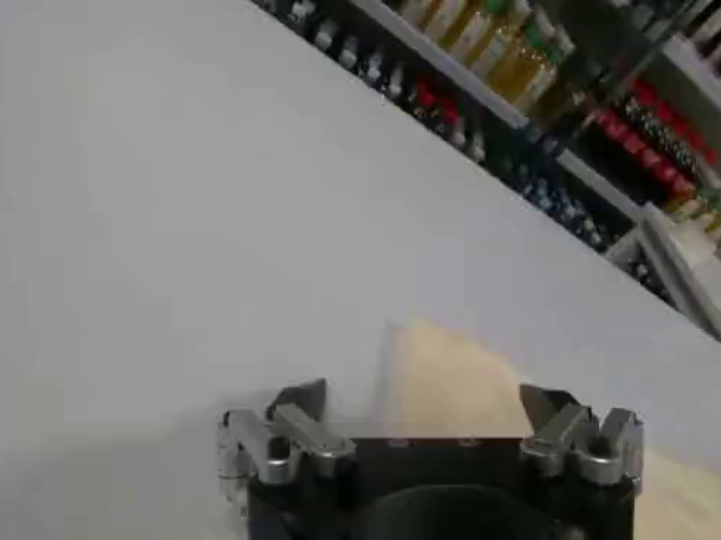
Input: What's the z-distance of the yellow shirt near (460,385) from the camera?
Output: roughly 28.8 cm
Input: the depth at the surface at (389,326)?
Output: roughly 28.7 cm
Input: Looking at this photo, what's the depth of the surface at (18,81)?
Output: roughly 24.7 cm
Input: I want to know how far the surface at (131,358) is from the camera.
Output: roughly 18.8 cm
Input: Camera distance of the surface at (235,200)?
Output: roughly 28.2 cm
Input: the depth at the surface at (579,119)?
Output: roughly 116.2 cm
